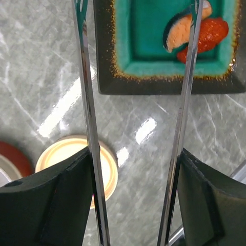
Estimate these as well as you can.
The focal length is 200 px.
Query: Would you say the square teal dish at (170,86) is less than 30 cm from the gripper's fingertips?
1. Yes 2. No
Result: 1.
